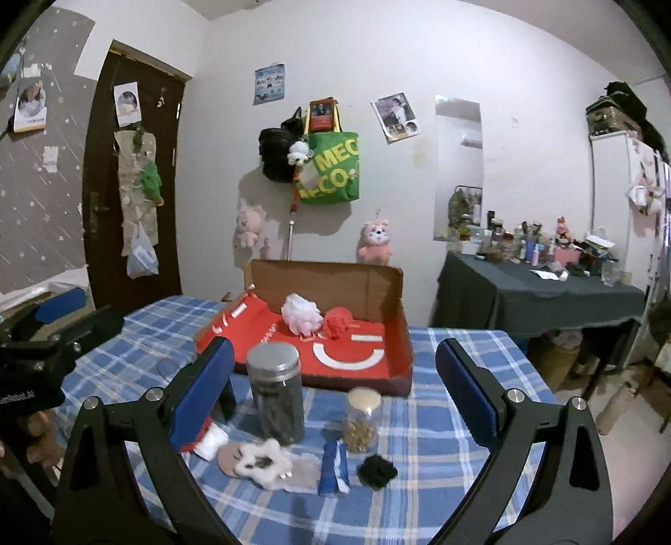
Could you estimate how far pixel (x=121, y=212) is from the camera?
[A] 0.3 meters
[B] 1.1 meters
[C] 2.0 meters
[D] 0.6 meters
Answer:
B
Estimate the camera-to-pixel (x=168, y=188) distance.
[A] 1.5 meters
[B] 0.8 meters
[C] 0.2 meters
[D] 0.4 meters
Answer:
A
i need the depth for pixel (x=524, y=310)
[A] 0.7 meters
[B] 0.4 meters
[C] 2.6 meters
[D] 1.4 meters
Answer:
A
